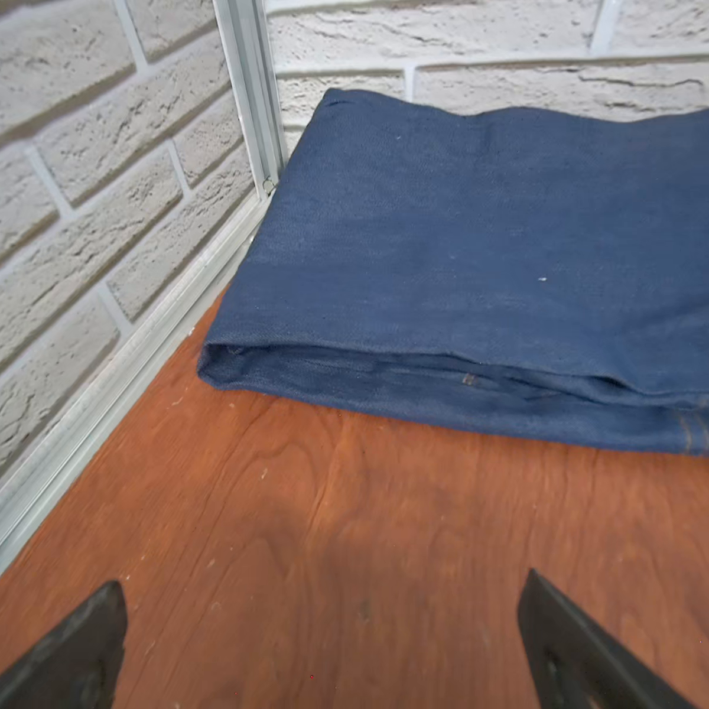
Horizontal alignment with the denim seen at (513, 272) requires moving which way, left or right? Right, judging by the image.
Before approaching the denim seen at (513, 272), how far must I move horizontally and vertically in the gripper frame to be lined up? It's 11 centimeters right and 3 centimeters up.
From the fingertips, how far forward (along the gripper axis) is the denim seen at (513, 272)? 17 centimeters from the fingertips.
